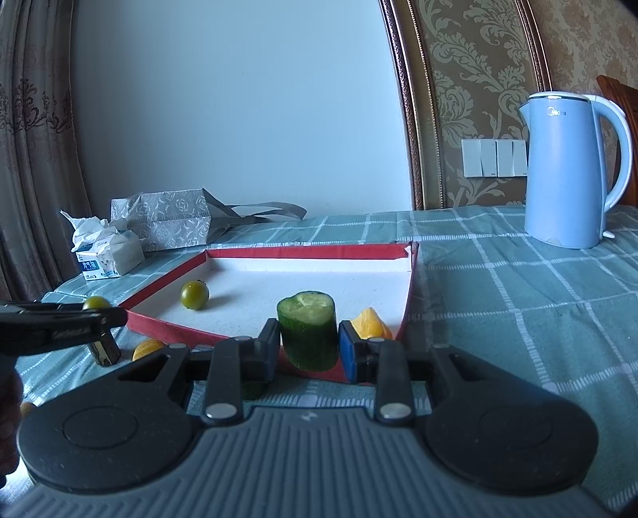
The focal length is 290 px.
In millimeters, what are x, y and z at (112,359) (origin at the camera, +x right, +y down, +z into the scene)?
(-208, 112, 251)

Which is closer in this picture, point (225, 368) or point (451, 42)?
point (225, 368)

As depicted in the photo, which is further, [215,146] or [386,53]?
[215,146]

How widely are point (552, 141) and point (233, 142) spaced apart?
775mm

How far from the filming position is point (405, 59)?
0.53 meters

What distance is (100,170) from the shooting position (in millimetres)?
956

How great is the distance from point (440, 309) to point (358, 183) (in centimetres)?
54.3

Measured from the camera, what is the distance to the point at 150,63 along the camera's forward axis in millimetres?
758

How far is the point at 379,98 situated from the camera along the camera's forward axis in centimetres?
65.6

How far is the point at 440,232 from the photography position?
453 millimetres

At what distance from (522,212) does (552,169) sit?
0.579 feet

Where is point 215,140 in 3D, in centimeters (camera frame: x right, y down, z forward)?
(-27.5, -33.9, 80.9)

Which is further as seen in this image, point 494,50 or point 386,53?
point 386,53

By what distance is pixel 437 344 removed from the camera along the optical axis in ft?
0.72

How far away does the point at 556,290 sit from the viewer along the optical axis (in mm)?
237

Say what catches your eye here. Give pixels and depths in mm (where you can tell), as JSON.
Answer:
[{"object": "blue kettle", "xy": [566, 171]}, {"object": "cucumber chunk", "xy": [308, 330], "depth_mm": 128}]

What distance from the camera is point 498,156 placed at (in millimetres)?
556

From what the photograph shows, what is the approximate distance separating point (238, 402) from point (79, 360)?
1.087 feet
